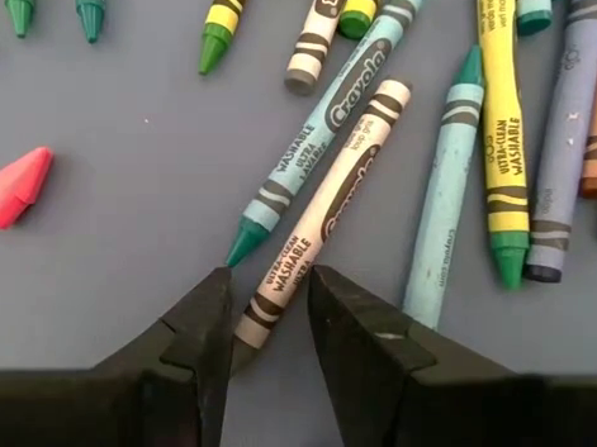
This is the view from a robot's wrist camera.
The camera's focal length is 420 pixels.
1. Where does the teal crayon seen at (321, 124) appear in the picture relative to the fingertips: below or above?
In the picture, the teal crayon seen at (321, 124) is above the fingertips.
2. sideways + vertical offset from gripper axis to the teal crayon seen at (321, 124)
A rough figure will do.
Aligning the claw with the teal crayon seen at (321, 124) in gripper coordinates takes 1 centimetre right and 4 centimetres up.
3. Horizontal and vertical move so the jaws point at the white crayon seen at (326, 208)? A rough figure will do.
1 centimetre to the right and 2 centimetres up, roughly.
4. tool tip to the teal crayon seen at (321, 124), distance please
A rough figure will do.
Around 4 centimetres to the teal crayon seen at (321, 124).
